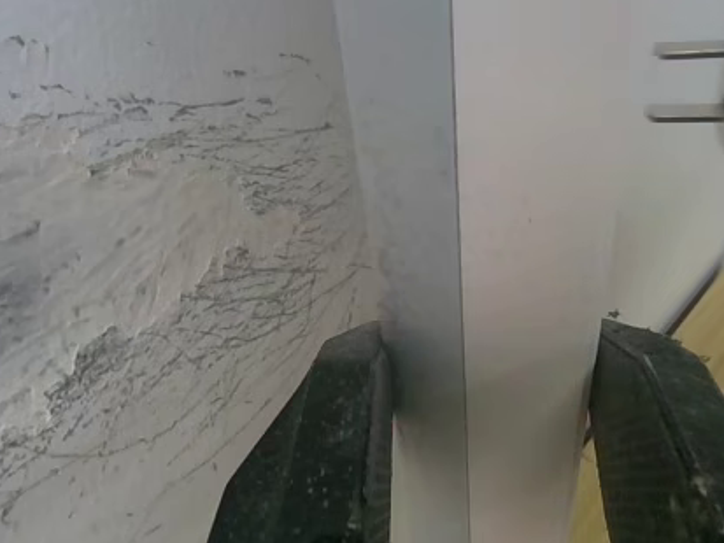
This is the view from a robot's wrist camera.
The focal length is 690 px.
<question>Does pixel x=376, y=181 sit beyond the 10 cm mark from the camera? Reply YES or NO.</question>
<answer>NO</answer>
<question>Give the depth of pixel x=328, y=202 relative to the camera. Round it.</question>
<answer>~13 cm</answer>
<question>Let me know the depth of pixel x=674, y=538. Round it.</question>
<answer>~6 cm</answer>
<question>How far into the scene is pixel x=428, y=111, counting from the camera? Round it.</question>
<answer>~7 cm</answer>
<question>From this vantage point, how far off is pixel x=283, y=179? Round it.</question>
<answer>~12 cm</answer>
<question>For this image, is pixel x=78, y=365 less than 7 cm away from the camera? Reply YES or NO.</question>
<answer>NO</answer>
